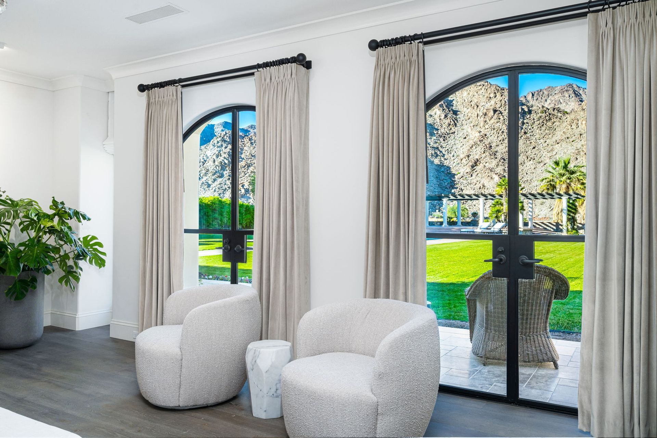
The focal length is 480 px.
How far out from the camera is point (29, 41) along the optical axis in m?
4.30

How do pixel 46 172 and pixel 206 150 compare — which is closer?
pixel 206 150

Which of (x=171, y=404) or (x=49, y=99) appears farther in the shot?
(x=49, y=99)

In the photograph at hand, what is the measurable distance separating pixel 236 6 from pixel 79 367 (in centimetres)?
315

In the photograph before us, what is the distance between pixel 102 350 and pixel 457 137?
3.71 metres

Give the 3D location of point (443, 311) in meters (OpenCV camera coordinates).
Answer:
(0.84, 0.68, 3.47)

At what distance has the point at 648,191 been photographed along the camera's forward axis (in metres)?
2.60

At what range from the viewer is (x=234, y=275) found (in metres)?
4.40

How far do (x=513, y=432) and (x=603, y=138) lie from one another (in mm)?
1746

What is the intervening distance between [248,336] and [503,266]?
1.81 metres

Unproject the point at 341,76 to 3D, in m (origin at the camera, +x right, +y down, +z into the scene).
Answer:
(0.10, -1.11, 3.73)

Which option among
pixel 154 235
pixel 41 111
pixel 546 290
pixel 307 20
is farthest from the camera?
pixel 41 111

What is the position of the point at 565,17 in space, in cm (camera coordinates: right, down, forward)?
(144, -122, 290)

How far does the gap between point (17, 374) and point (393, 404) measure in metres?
3.15

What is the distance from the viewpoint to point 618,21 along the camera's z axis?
2.70 meters

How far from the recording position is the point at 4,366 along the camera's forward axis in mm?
3998

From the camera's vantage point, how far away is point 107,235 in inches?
226

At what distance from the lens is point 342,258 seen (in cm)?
370

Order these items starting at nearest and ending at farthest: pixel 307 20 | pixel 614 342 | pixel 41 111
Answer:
1. pixel 614 342
2. pixel 307 20
3. pixel 41 111

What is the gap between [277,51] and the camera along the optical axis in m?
4.07

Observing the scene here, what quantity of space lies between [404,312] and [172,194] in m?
2.61

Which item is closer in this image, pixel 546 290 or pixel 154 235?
pixel 546 290

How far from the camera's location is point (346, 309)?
302 cm
